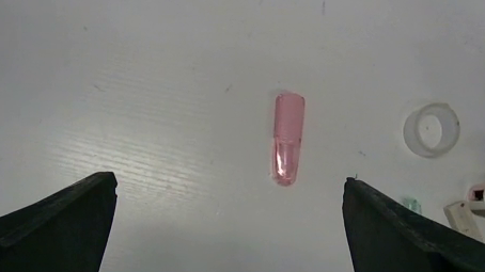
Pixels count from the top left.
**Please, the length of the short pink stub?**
Around 84 millimetres

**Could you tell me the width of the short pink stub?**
Around 26 millimetres

